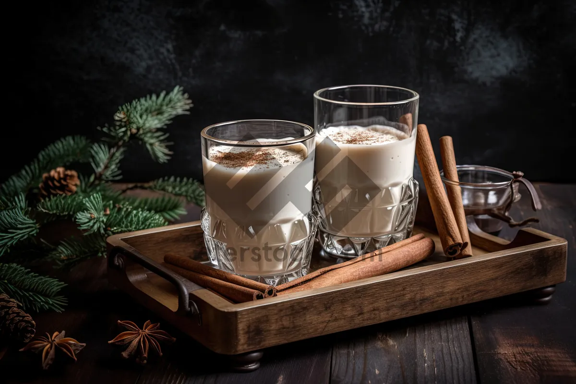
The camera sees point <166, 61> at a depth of 101.8 cm.
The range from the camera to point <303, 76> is 101.8 cm.
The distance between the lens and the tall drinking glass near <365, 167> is 70.6 cm.
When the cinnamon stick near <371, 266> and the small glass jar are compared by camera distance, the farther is the small glass jar.
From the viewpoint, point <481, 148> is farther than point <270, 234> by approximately 38.4 cm.
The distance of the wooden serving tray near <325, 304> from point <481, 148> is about 49.0 cm.
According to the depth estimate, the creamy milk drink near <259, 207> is 65.3 cm from the camera.
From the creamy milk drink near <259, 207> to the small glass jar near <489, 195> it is 25.7 cm.
